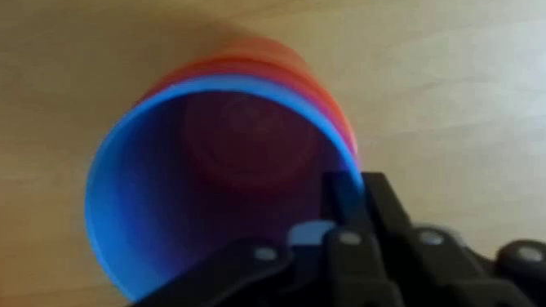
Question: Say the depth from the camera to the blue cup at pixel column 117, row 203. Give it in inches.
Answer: That's 6 inches.

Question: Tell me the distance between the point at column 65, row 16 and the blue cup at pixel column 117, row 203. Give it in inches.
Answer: I get 5 inches.

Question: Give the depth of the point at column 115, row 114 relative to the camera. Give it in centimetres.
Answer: Somewhere near 28 centimetres.

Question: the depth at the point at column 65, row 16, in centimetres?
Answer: Depth: 27 centimetres.

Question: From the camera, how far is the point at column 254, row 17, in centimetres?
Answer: About 27 centimetres from the camera.

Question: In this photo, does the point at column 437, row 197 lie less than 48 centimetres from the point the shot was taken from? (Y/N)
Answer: Y

